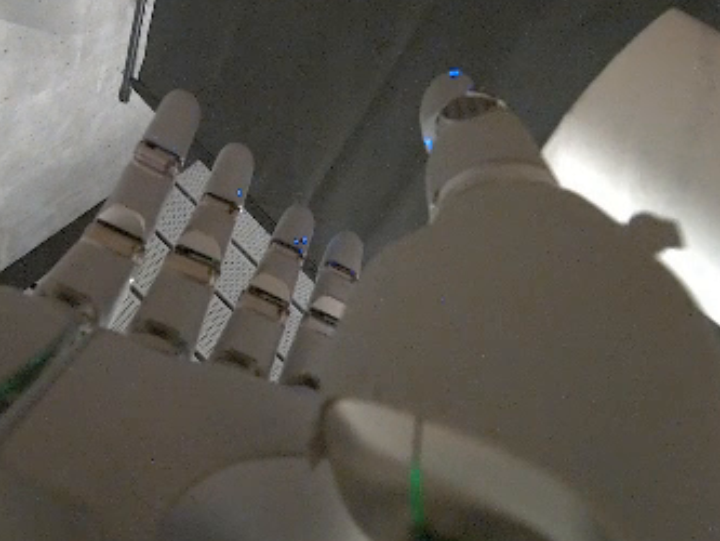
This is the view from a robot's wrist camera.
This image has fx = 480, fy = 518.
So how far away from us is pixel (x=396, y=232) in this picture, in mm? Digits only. 747
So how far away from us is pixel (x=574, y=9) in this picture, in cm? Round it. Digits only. 52
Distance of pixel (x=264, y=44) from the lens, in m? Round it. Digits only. 0.68
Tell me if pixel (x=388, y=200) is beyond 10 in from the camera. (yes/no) yes
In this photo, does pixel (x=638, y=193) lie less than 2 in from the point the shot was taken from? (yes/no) no
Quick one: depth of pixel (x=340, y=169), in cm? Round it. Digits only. 74
